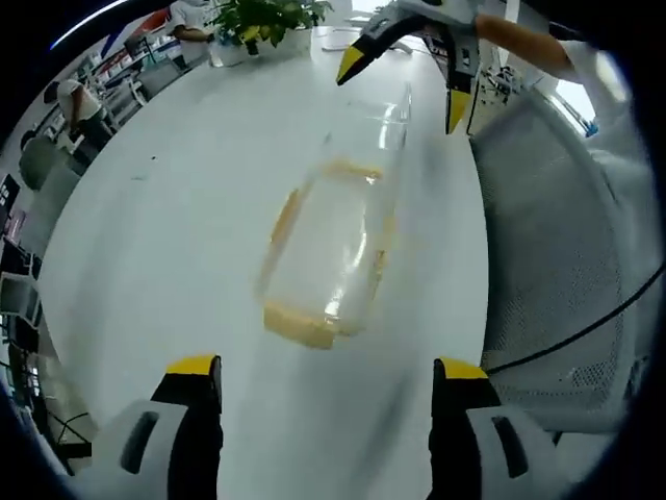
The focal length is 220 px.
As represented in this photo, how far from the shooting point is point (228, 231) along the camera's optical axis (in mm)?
231

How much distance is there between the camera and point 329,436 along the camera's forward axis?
0.148 metres

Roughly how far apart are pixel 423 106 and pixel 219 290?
473mm

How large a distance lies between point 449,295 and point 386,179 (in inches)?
6.04

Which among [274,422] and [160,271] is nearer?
[274,422]

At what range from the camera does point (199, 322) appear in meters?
0.191

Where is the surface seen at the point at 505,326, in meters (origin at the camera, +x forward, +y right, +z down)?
(0.177, 0.194, 0.076)

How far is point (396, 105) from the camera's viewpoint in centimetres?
33.4

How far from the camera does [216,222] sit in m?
0.237

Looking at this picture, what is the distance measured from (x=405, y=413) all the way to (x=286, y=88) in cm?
59.2

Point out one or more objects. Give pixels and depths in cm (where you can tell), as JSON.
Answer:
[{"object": "potted plant", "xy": [260, 16]}, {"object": "clear container", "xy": [332, 250]}, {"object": "grey mesh chair", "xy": [552, 261]}, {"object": "white table", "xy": [156, 240], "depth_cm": 23.2}]

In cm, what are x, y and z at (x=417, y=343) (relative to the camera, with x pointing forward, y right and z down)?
(18.0, 8.0, 7.8)

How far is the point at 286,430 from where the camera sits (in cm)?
15.1

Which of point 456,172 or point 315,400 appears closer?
point 315,400

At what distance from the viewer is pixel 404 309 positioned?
0.632 ft

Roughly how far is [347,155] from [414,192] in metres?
0.101

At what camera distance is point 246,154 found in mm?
283
